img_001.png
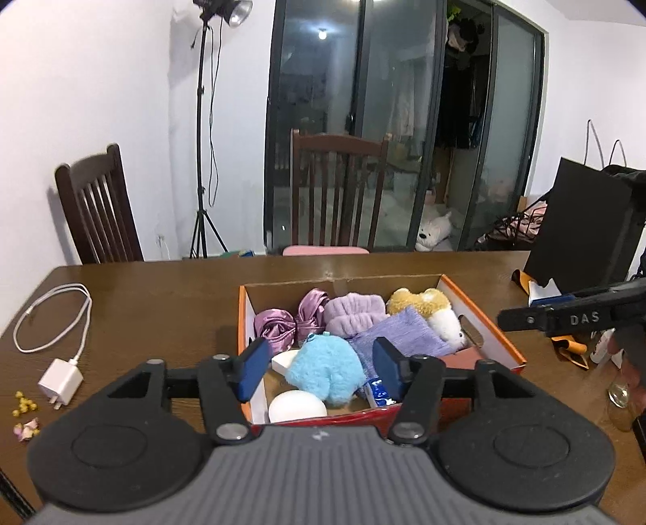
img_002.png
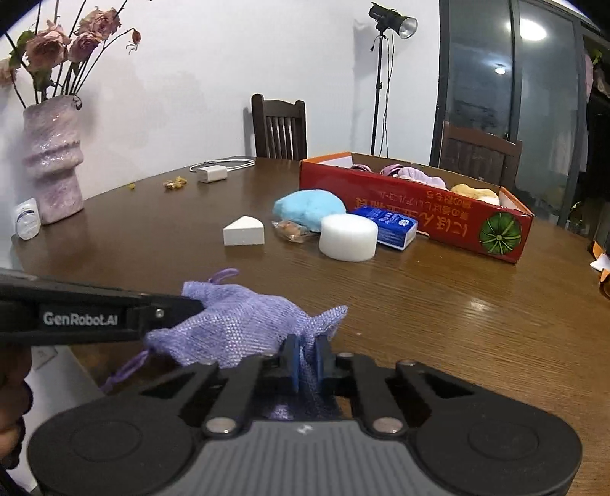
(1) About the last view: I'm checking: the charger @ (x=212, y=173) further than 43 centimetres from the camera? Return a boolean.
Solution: true
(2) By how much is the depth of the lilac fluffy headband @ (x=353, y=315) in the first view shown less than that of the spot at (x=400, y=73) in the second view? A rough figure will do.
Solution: 111 centimetres
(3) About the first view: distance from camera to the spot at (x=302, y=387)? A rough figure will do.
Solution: around 31 centimetres
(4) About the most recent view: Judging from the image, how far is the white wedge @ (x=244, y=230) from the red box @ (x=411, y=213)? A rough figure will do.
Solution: around 21 centimetres
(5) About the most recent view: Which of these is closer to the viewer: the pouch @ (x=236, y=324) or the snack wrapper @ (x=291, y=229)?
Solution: the pouch
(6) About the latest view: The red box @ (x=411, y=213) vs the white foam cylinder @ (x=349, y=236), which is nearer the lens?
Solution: the white foam cylinder
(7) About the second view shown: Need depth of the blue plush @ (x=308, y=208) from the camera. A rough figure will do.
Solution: around 32 centimetres
